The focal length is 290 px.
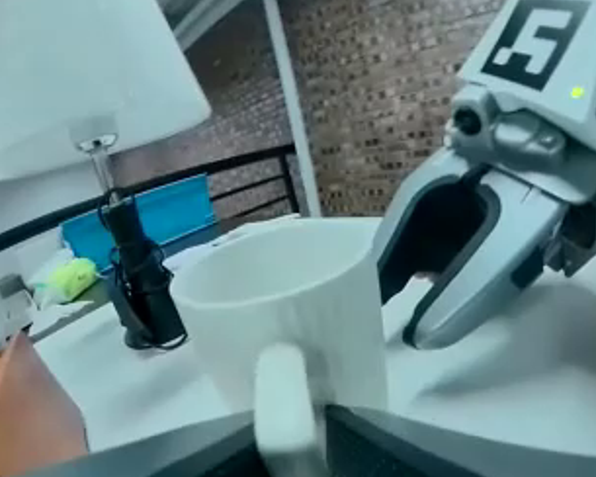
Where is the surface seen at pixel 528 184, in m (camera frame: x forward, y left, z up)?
(0.121, -0.111, 0.028)

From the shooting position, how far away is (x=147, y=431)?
0.160 metres

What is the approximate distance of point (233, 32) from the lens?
2549 millimetres

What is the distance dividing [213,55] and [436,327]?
3.459 m

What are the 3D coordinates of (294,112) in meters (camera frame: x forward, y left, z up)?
(2.360, 0.035, 1.046)

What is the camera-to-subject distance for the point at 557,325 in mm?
156

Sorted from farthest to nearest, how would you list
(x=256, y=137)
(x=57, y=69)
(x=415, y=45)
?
1. (x=256, y=137)
2. (x=415, y=45)
3. (x=57, y=69)

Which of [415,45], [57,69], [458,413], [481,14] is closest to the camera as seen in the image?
[458,413]

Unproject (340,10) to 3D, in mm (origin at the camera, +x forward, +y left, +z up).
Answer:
(1857, -298, 1659)

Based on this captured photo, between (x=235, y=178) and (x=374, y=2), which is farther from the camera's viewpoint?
(x=235, y=178)

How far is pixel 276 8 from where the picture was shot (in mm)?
2100

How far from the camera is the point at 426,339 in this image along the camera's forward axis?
0.399ft

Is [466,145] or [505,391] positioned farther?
[466,145]

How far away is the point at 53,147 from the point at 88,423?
0.229 metres

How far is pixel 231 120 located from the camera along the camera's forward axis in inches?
116.85

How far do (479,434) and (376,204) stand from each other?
2.225 metres

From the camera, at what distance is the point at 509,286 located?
114mm

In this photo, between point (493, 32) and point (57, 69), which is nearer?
point (493, 32)

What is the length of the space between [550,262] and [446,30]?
2012 mm

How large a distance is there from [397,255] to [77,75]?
0.239m

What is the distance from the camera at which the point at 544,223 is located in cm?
10.6

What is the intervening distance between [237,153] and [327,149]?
115.0cm

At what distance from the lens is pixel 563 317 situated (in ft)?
0.525
